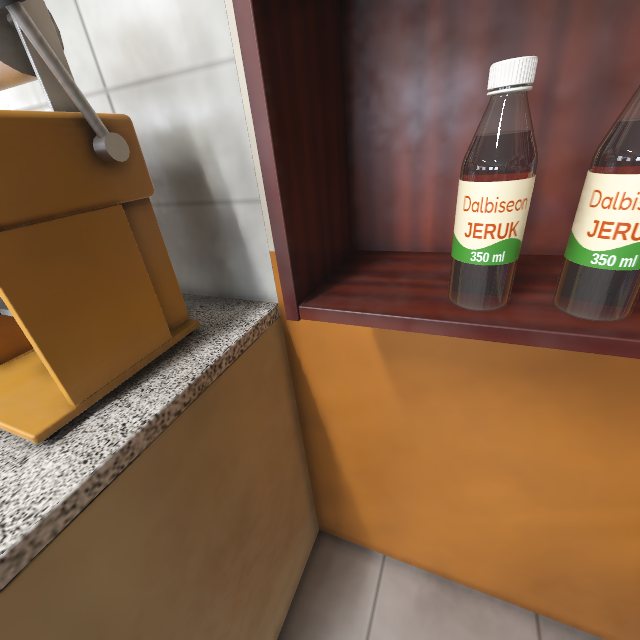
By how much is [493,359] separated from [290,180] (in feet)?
1.455

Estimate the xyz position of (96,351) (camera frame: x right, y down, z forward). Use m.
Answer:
(-0.292, 0.041, 0.419)

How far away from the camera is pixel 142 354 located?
0.482 metres

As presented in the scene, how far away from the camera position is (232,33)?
45.5 cm

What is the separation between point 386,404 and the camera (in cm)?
68.5

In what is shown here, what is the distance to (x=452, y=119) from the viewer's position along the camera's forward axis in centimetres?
39.9

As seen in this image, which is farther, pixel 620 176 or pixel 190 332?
pixel 190 332

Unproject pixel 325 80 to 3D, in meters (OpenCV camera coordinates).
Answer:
(0.006, -0.277, 0.371)

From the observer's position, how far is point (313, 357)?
700mm

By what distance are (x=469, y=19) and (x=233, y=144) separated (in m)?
0.360

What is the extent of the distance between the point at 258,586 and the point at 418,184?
87.3 centimetres

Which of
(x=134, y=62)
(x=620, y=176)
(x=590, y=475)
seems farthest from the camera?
(x=590, y=475)

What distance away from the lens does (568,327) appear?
278mm

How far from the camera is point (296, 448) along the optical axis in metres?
0.827

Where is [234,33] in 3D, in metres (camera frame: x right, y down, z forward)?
(-0.121, -0.406, 0.454)

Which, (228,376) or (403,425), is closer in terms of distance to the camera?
(228,376)

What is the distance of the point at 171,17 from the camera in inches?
18.68

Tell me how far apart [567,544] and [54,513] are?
915mm

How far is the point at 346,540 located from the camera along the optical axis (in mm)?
1037

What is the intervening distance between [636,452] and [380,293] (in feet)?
1.757

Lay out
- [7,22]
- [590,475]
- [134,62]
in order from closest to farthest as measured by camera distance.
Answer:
[7,22] → [134,62] → [590,475]

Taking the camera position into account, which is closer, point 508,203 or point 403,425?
point 508,203

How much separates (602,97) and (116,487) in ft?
2.250
